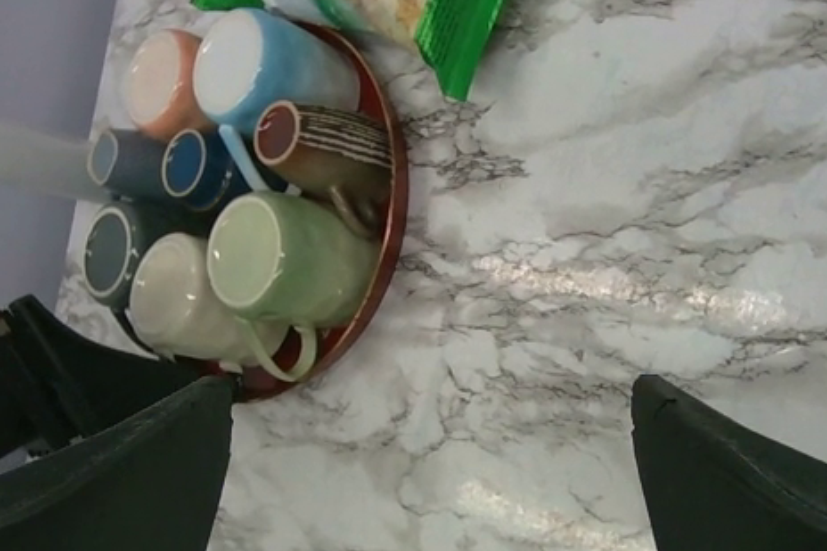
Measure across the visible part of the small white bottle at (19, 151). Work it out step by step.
True size ≈ 4.4 cm
Edges: (12, 182), (26, 128)
Size in pixels = √((26 - 12)² + (182 - 128)²) = 56 px
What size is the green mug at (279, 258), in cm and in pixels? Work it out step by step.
True size ≈ 10.8 cm
Edges: (209, 251), (374, 268)
Size in pixels = √((374 - 209)² + (268 - 251)²) = 166 px
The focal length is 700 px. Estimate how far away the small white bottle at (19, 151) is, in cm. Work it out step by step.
Distance = focal length × true size / size in pixels = 700 × 4.4 / 56 = 55.0 cm
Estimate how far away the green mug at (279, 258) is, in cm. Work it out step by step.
Distance = focal length × true size / size in pixels = 700 × 10.8 / 166 = 45.5 cm
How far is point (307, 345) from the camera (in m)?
0.503
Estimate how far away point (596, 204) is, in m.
0.411
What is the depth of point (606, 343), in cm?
39.9
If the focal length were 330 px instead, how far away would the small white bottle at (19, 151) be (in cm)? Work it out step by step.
Distance = focal length × true size / size in pixels = 330 × 4.4 / 56 = 25.9 cm
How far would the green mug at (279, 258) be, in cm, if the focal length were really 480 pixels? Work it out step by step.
Distance = focal length × true size / size in pixels = 480 × 10.8 / 166 = 31.2 cm
